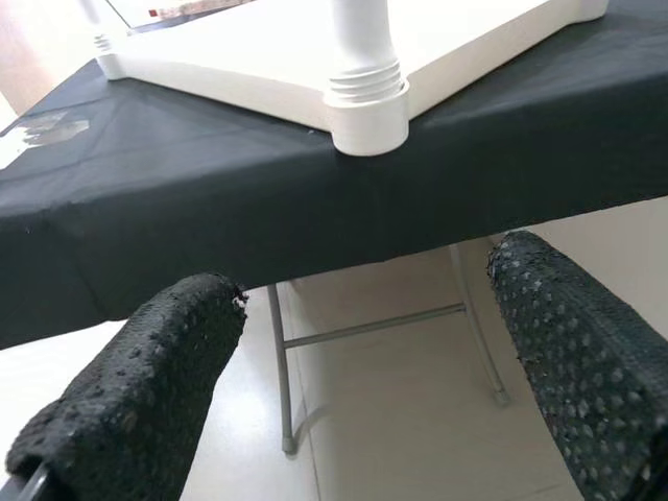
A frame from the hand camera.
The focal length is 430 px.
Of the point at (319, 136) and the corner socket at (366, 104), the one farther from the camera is the point at (319, 136).
